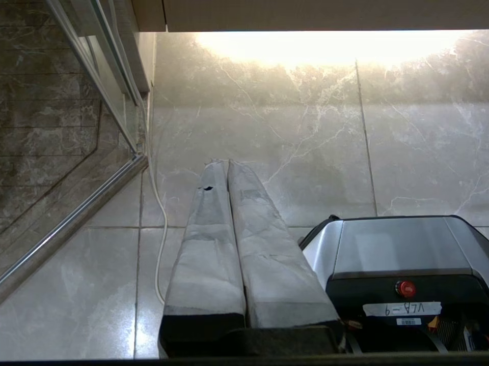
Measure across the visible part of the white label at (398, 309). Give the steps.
Real span ≈ 12.8 cm
Edge pixels: (364, 310), (441, 308)
Apparent span = sqrt((441 - 364)^2 + (310 - 308)^2) = 77 px
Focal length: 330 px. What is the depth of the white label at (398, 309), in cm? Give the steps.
Distance = focal length * real span / apparent span = 330 * 12.8 / 77 = 54.9 cm
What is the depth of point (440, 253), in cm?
54.9
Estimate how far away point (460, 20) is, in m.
0.68
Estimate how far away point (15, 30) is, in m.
0.92
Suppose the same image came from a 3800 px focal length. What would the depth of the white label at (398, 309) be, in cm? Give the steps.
Distance = focal length * real span / apparent span = 3800 * 12.8 / 77 = 631.7 cm
